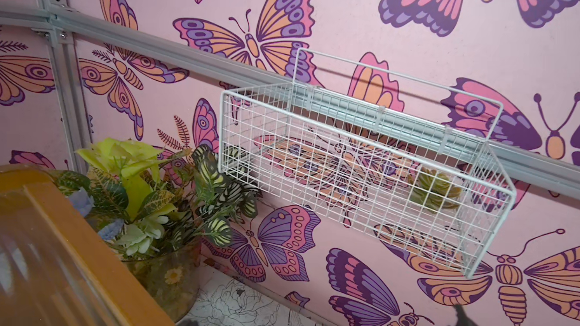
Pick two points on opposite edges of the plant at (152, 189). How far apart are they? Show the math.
Real span ≈ 15.8 cm
Opposite edges: (148, 258), (156, 148)
Apparent span = √((156 − 148)² + (258 − 148)²) = 110 px
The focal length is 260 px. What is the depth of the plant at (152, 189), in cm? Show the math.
Distance = focal length × real span / apparent span = 260 × 15.8 / 110 = 37.3 cm
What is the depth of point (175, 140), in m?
0.541
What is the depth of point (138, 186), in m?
0.408
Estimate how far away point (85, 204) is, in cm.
30.9
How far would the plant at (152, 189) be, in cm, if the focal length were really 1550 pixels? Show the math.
Distance = focal length × real span / apparent span = 1550 × 15.8 / 110 = 222.6 cm
